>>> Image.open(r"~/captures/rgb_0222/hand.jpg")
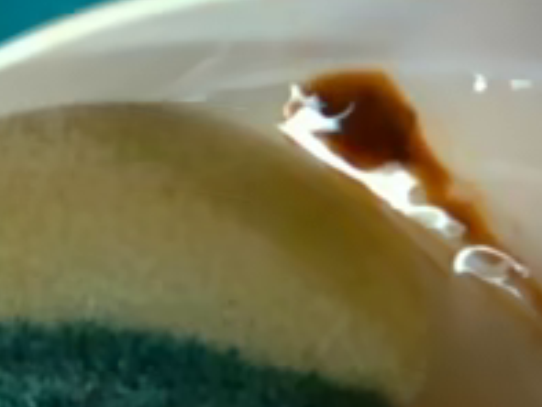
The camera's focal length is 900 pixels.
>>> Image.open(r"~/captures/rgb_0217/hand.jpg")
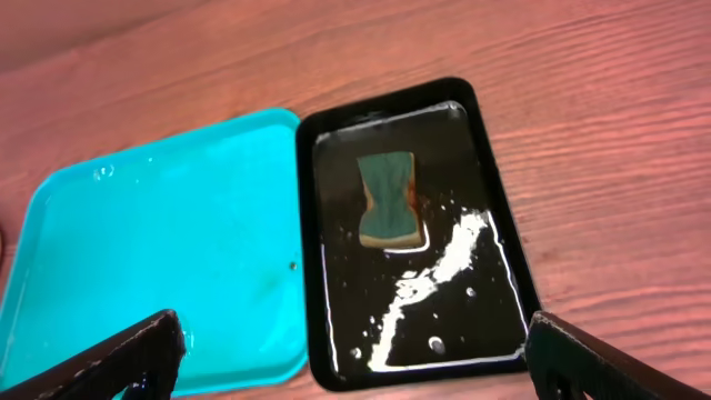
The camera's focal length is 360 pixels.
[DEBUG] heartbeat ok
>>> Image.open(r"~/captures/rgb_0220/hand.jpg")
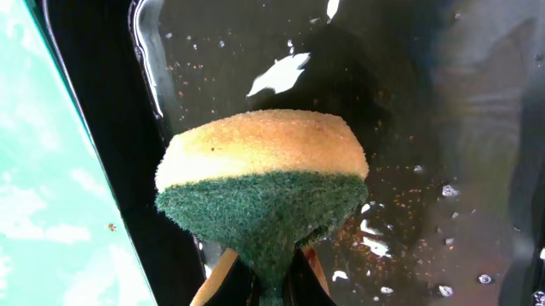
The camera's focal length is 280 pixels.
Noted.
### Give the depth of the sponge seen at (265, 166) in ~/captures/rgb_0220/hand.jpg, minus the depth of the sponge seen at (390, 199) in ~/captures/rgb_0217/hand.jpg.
-27.7 cm

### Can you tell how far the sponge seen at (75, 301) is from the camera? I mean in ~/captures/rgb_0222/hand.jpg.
approx. 6.3 cm

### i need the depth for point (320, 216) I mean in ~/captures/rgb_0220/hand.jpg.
approx. 7.4 cm

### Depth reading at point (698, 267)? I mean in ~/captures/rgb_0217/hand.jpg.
approx. 28.0 cm

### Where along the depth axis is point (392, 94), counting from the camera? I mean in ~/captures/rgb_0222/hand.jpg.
approx. 7.8 cm

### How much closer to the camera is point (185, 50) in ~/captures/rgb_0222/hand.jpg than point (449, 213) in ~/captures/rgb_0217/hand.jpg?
26.8 cm

